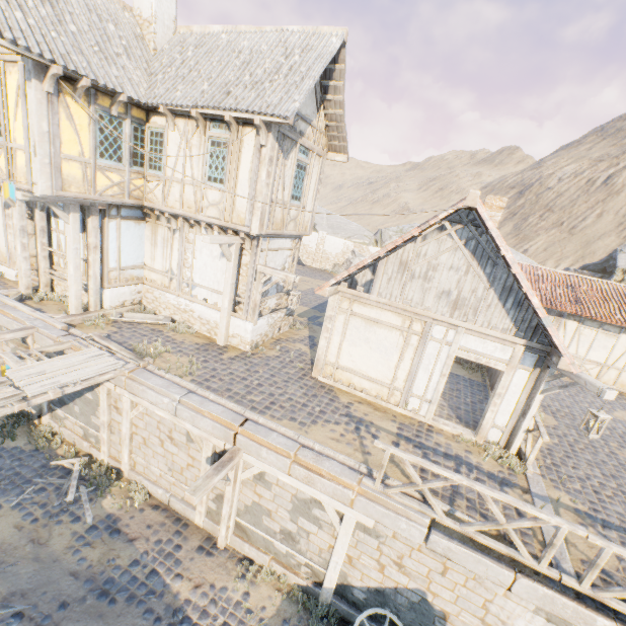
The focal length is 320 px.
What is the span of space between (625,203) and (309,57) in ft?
186

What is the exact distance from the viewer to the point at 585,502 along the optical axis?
290 inches

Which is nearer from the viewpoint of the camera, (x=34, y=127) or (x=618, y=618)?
(x=618, y=618)

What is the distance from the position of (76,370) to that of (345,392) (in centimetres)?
715

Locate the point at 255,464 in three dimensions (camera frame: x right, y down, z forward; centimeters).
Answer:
(-127, 338, 718)

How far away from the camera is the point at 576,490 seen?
7.70 m

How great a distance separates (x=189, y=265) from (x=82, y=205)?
3.51m

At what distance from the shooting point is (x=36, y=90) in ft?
25.7

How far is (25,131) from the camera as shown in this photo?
8077 mm

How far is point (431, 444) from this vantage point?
831 cm

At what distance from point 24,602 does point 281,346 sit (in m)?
8.55

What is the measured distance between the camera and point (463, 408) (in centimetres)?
1040

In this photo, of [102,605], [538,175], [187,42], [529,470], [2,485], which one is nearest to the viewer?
[102,605]

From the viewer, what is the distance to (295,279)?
10.1 meters

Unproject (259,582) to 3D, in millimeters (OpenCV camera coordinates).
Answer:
(-1236, 6293, 7470)

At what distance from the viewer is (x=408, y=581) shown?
636 cm

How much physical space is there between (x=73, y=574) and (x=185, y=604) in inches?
99.2

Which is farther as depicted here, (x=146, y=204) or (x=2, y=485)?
(x=146, y=204)

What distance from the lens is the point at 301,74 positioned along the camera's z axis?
354 inches

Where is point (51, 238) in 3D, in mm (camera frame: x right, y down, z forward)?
(-9639, -2728, 12040)

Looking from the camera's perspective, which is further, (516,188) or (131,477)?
(516,188)

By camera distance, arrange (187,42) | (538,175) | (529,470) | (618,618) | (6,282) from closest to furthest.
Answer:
(618,618) < (529,470) < (187,42) < (6,282) < (538,175)

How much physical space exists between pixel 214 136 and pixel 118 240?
504cm
